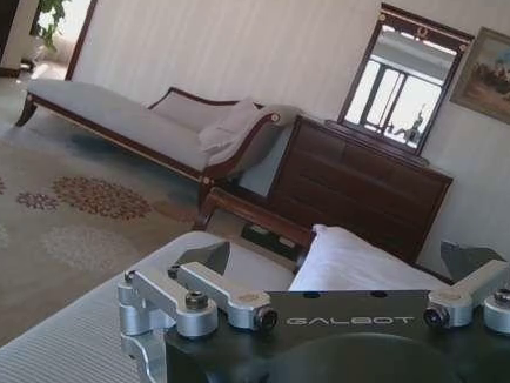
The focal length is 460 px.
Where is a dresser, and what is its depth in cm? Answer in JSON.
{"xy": [336, 179], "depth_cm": 328.5}
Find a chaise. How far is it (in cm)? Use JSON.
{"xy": [208, 141], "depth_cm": 337.8}
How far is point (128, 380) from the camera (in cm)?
92.6
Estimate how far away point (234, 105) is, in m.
3.80
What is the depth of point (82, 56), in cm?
405.4
